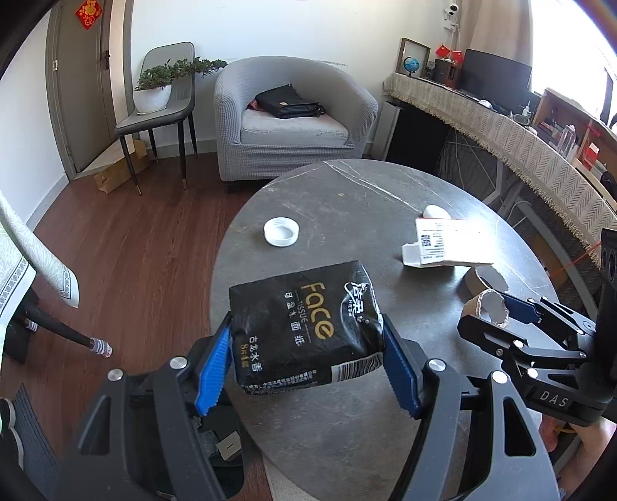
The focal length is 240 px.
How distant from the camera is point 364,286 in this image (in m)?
0.11

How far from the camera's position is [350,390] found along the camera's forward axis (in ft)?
0.44

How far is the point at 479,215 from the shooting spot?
1.036 feet

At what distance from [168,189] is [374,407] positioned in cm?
136.9

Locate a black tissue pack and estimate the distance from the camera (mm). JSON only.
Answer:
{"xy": [305, 324], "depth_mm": 99}

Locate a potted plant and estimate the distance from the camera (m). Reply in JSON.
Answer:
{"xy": [154, 93], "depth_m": 0.779}

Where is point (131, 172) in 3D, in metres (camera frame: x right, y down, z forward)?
(-0.951, -0.453, 0.971)

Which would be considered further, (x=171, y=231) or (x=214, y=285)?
(x=171, y=231)

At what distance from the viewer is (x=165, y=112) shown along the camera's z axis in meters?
0.85

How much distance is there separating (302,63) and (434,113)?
0.80 meters

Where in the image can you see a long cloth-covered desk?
[521, 135]

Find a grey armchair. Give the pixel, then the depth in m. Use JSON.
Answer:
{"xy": [289, 120], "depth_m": 0.957}

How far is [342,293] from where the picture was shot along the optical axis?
0.11 meters

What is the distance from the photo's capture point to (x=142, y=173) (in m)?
1.22

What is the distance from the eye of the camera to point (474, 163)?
3.865 feet

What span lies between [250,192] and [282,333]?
44.81 inches

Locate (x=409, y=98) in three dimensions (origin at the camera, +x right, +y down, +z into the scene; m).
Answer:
(0.630, -0.959, 1.113)

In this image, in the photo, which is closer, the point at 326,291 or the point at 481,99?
the point at 326,291

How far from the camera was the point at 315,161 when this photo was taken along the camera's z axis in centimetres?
101.7

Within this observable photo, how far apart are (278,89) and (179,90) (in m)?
0.58
